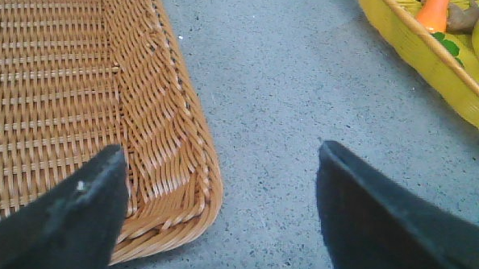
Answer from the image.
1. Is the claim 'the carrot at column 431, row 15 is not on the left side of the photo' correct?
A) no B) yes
B) yes
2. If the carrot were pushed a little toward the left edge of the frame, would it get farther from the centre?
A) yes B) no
B) no
